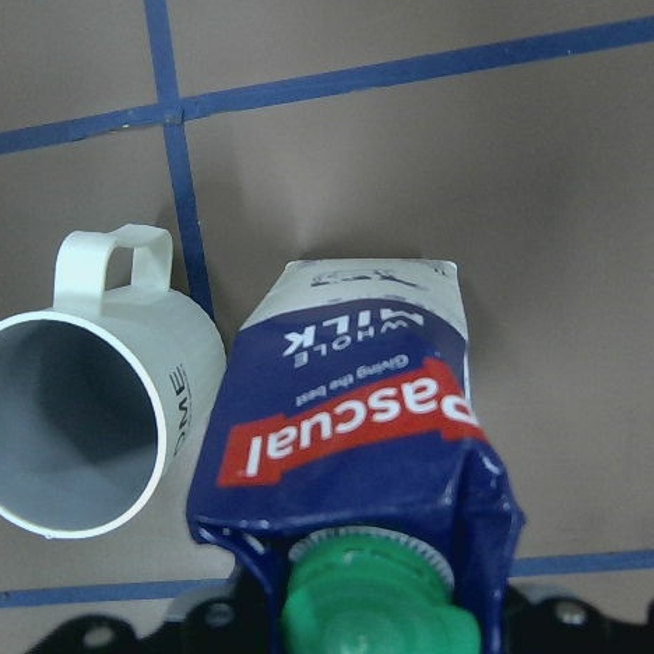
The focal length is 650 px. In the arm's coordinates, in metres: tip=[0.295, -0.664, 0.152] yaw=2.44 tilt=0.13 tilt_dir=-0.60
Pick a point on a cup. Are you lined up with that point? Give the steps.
Cup: at (78, 396)
Spot straight below the gripper: (368, 399)
Gap right in the picture ≈ -0.134 m
Gap up in the picture ≈ 0.006 m
Picture right, in the arm's axes = (cos(yaw), sin(yaw)) = (cos(2.44), sin(2.44)) = (-0.764, 0.645)
Picture up, in the arm's axes = (-sin(yaw), cos(yaw)) = (-0.645, -0.764)
Move = gap right · picture right + gap up · picture up = -0.134 · (-0.764, 0.645) + 0.006 · (-0.645, -0.764) = (0.099, -0.091) m
Target = tip + move = (0.295, -0.664) + (0.099, -0.091) = (0.394, -0.755) m
Distance to move = √(0.099² + (-0.091)²) = 0.134 m
Lined up (within 0.02 m)? 0.134 ≥ 0.02, so no
